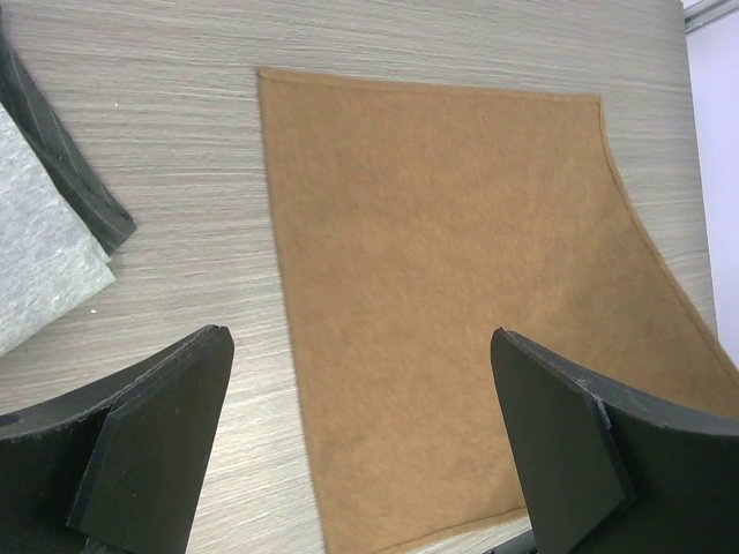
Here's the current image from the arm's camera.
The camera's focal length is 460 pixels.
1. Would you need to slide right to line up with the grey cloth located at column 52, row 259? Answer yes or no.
No
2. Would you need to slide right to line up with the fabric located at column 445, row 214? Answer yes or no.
Yes
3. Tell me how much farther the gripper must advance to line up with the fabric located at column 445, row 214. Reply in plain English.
28.7 cm in the pointing direction.
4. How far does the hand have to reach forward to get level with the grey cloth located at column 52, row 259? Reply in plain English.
Roughly 11.8 cm.
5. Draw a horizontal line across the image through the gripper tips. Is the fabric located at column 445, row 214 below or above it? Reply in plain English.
The fabric located at column 445, row 214 appears above the gripper tips in the image.
